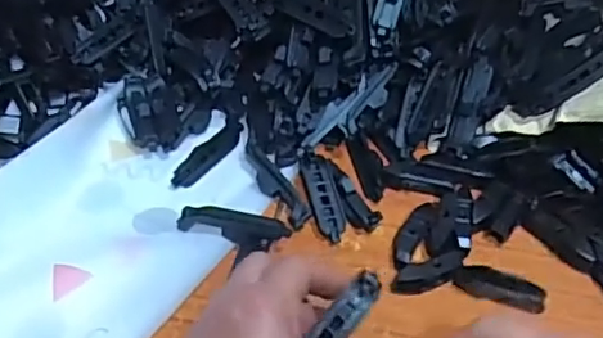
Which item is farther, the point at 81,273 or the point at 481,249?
the point at 481,249

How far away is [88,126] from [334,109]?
7.29 inches

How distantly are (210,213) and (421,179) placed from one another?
149 mm

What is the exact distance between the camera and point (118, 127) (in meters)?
0.556

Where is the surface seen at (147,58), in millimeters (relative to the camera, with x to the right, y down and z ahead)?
(-122, -87, 565)

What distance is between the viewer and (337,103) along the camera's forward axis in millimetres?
541

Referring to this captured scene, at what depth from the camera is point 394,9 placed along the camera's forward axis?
1.703 ft

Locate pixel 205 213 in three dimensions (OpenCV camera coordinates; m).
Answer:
(-0.064, 0.030, 0.477)

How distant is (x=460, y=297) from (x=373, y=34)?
0.193 meters

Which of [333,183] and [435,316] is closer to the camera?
[435,316]

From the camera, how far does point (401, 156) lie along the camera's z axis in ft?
1.746

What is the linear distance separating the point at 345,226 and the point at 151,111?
0.553ft

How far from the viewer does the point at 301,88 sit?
0.533 meters

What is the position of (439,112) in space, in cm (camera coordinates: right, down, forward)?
(10.0, -4.1, 53.4)

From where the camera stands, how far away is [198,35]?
1.913 feet

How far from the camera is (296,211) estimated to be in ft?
1.594

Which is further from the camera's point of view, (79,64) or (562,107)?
(79,64)

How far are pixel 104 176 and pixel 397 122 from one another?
0.716 feet

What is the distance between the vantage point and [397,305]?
455 millimetres

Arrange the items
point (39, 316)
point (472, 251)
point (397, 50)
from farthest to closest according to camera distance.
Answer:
1. point (397, 50)
2. point (472, 251)
3. point (39, 316)

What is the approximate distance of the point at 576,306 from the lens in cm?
45.7

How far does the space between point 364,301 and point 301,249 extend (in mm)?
82

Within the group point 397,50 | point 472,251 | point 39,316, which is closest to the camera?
point 39,316
